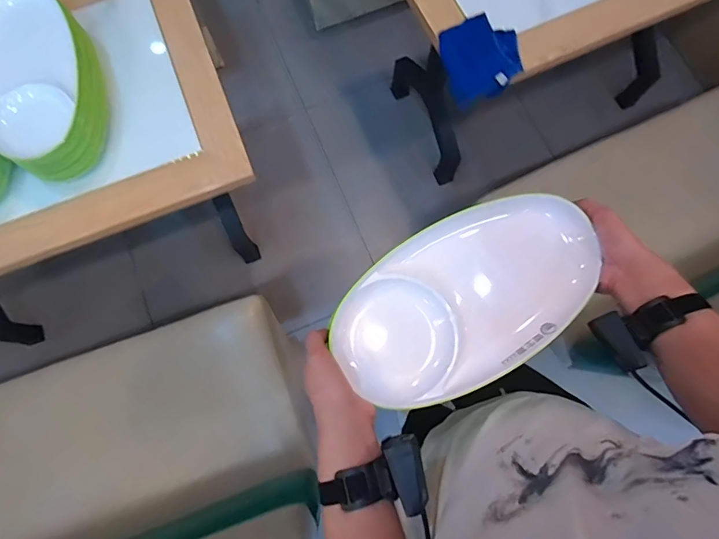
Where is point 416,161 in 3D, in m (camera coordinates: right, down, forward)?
(0.224, -0.429, 1.746)

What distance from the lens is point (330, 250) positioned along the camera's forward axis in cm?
163.5

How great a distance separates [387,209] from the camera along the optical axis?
1.708 m

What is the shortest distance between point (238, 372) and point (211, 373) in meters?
0.066

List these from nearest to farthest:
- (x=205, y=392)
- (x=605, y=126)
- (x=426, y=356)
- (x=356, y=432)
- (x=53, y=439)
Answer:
(x=356, y=432) < (x=426, y=356) < (x=205, y=392) < (x=53, y=439) < (x=605, y=126)

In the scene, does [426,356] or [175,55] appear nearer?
[426,356]

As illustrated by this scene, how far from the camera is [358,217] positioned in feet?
5.547

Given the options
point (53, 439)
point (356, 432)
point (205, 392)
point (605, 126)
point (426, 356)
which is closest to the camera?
point (356, 432)

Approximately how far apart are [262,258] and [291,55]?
35.81 inches

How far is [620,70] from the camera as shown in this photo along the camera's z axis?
5.834 feet

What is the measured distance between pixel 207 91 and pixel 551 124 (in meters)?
1.534

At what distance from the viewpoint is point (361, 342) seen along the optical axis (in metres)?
0.517

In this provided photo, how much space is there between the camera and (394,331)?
525 millimetres

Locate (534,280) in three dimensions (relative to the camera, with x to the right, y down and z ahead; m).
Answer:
(0.225, 0.014, 0.567)

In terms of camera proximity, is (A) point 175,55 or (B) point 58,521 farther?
(B) point 58,521

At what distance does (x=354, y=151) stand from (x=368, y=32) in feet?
1.742

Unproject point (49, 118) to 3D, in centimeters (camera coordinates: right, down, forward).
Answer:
(-55.6, -27.1, 79.3)

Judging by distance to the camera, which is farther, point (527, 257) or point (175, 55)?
point (175, 55)

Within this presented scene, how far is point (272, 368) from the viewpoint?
1131mm

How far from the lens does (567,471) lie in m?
0.339

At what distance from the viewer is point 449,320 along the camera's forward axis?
53.6cm

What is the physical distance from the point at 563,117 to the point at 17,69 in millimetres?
1888

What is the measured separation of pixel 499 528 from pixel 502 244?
0.348 m
